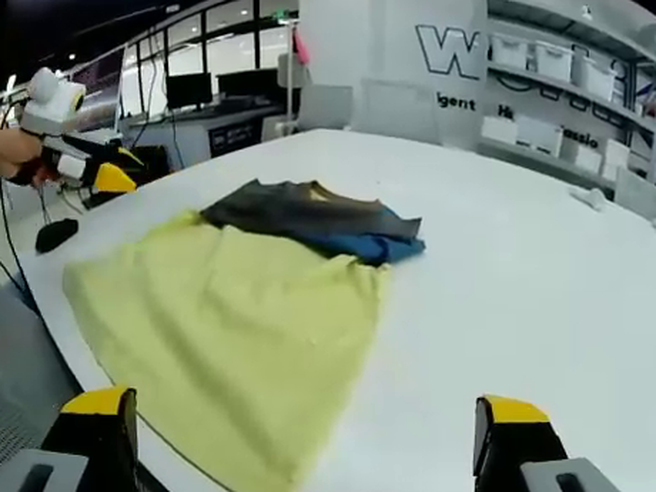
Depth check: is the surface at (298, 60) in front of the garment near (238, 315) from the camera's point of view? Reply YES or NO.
NO
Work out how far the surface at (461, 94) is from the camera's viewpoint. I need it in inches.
roughly 86.9 inches
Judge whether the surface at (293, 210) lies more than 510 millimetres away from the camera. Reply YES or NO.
NO
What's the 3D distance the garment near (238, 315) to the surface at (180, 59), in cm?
roughly 528.5 centimetres
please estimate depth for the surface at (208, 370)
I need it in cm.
roughly 19.7 centimetres
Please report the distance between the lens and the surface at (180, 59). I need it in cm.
roughly 382.1 centimetres
